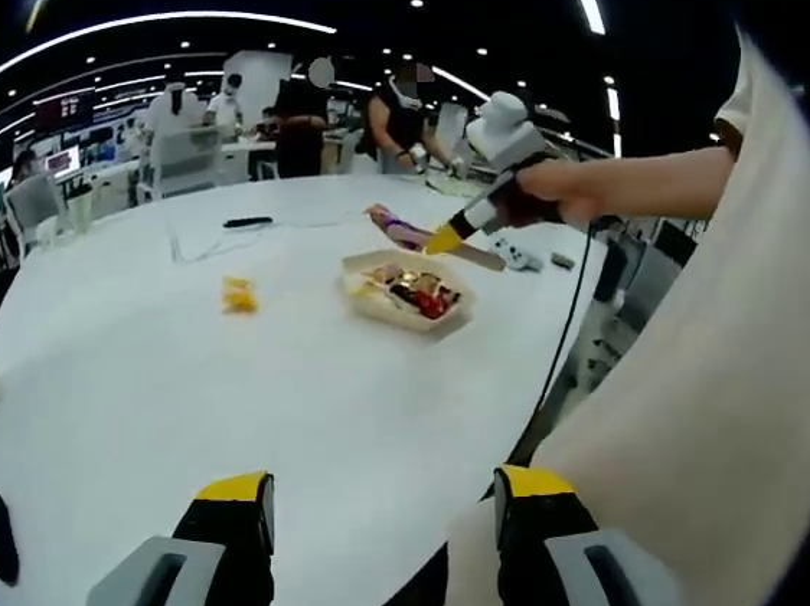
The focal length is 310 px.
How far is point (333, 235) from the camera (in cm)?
64.9
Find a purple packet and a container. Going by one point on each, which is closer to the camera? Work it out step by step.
Purple packet: pixel (394, 225), depth ~ 34.7 cm
Container: pixel (394, 317), depth ~ 40.5 cm
Depths: 34.7 < 40.5
Closer: purple packet
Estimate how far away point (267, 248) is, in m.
0.56
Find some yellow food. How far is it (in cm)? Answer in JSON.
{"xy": [239, 297], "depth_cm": 38.2}
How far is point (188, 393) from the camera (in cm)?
26.9
